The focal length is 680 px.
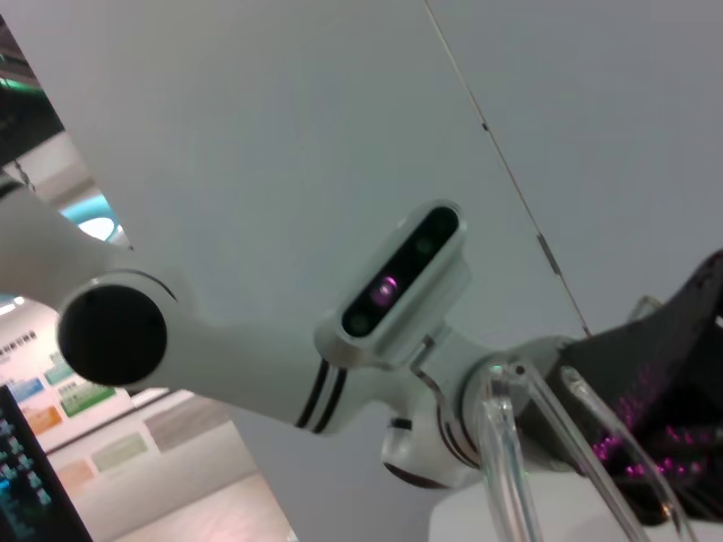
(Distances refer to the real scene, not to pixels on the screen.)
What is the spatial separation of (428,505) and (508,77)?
1.431ft

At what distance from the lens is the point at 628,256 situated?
25.30 inches

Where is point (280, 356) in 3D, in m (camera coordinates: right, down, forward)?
(-0.049, 0.047, 0.380)

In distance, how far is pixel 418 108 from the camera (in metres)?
0.638

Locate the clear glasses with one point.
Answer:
[511, 457]

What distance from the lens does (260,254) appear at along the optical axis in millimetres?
684

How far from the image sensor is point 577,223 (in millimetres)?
641

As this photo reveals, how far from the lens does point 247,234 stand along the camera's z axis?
682 mm

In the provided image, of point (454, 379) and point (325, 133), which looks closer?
point (454, 379)

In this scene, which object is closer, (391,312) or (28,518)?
(391,312)

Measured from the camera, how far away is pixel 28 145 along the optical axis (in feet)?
15.694

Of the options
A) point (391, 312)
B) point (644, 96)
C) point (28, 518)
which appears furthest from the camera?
point (28, 518)

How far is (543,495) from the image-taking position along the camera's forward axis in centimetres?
61.4

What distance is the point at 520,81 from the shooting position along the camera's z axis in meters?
0.624

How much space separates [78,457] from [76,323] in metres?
4.963

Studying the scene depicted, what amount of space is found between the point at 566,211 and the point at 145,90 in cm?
42.2

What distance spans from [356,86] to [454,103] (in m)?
0.093

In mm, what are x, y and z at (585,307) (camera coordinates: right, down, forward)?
(207, 34, 655)
